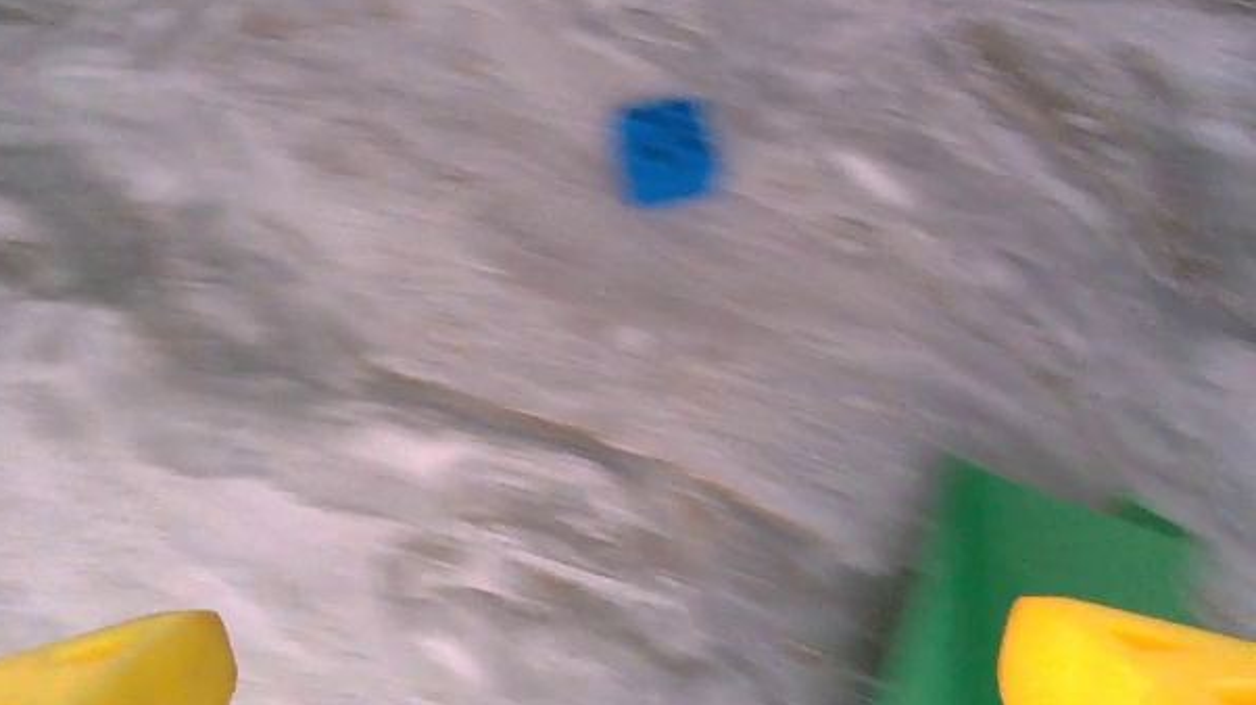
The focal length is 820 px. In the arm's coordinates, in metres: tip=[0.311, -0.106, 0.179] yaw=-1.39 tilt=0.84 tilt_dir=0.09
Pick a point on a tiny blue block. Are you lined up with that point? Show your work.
Tiny blue block: at (664, 151)
Where the gripper would land if lowered straight down: (556, 665)
Error right in the picture ≈ 0.034 m
Error up in the picture ≈ 0.168 m
Picture right, in the arm's axes = (cos(yaw), sin(yaw)) = (cos(-1.39), sin(-1.39)) = (0.180, -0.984)
Picture up, in the arm's axes = (-sin(yaw), cos(yaw)) = (0.984, 0.180)
Move = error right × picture right + error up × picture up = 0.034 × (0.180, -0.984) + 0.168 × (0.984, 0.180) = (0.171, -0.003) m
Target = tip + move = (0.311, -0.106) + (0.171, -0.003) = (0.482, -0.109) m
Length of the move = √(0.171² + (-0.003)²) = 0.171 m
Lined up (within 0.02 m)? 0.171 ≥ 0.02, so no
